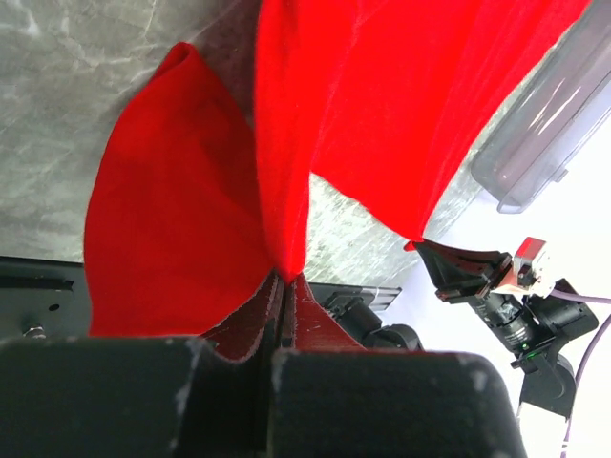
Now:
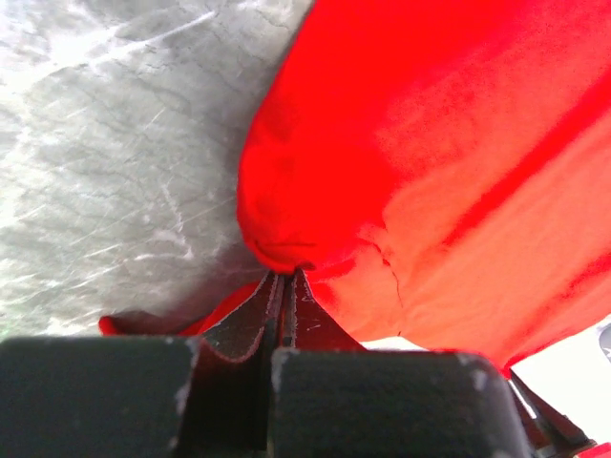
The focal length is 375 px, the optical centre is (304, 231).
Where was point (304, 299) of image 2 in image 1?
on the gripper
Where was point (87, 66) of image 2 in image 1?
out of view
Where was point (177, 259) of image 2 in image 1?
[19, 34]
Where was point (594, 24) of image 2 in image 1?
out of view
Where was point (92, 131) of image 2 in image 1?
out of view
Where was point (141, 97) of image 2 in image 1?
out of view
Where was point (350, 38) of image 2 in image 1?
out of view
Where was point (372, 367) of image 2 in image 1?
on the gripper
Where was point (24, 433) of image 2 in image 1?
on the gripper
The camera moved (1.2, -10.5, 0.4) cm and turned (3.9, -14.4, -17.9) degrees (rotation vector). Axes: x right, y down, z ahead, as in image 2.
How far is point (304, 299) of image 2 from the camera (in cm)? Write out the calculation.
Same point in image 1: it moves with the camera, so can't triangulate
Depth by eye ~ 10.7 cm
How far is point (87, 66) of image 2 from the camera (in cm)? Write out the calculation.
Same point in image 1: out of view, so can't triangulate
Depth by eye ~ 10.1 cm
